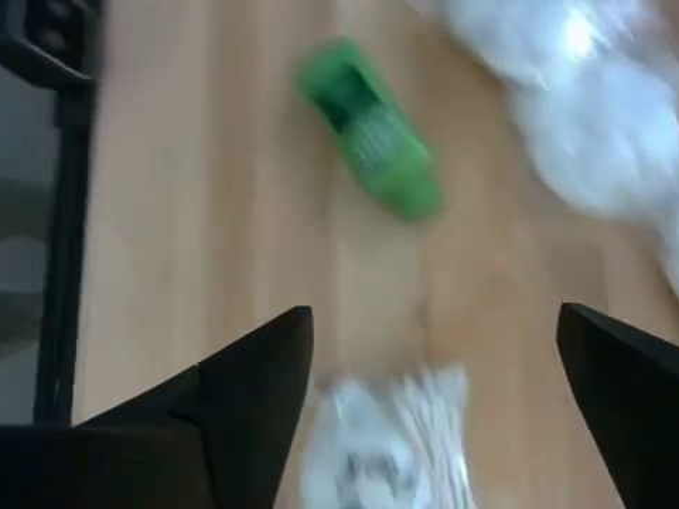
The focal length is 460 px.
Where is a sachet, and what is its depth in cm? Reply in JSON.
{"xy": [382, 446], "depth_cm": 18.6}
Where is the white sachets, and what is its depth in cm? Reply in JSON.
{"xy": [617, 105], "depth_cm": 21.6}
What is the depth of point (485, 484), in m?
0.21
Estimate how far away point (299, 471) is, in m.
0.22
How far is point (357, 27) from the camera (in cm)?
25.8
